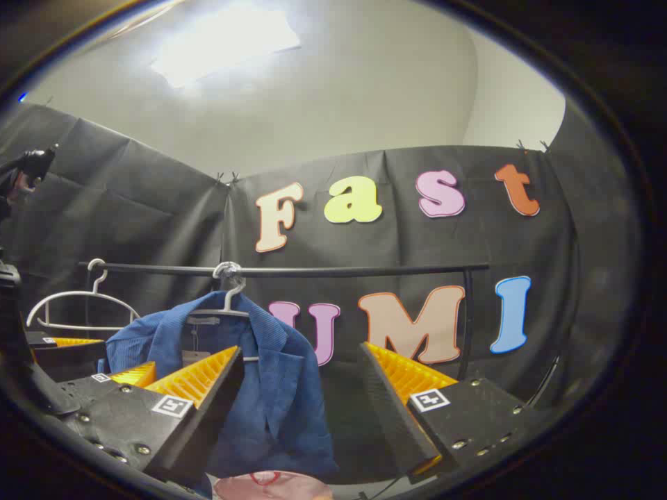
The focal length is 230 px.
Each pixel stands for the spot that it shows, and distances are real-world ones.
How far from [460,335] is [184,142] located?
6.266 ft

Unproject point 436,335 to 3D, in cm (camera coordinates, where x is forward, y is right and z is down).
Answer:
(61.7, 35.0, 30.6)

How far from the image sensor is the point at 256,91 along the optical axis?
3.541ft

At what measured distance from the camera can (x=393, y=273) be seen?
0.380 m

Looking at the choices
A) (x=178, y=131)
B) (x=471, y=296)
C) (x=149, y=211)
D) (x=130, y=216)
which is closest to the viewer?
(x=471, y=296)

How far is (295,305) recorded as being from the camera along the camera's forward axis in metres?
0.814

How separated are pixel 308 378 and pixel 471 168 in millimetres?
1024

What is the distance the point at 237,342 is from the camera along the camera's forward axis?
320 millimetres

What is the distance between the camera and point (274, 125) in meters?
1.180

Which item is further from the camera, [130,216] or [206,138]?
[206,138]

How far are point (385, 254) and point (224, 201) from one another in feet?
3.073

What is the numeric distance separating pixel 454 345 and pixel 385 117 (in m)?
1.240

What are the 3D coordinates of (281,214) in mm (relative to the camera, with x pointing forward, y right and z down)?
(954, -227, -179)

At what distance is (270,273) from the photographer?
354mm

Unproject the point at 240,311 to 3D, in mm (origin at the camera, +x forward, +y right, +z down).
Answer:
(341, -156, 121)

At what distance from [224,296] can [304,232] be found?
59.5 centimetres

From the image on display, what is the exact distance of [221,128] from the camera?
1.189 meters

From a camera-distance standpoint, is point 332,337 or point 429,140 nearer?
point 332,337

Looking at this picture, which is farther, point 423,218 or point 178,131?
point 178,131

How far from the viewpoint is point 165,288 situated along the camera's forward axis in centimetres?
68.1

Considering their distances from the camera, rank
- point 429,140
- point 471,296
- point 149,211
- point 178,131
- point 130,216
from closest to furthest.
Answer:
point 471,296 → point 130,216 → point 149,211 → point 429,140 → point 178,131

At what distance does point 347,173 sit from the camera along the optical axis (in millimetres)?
937

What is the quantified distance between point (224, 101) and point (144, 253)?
1.313 meters
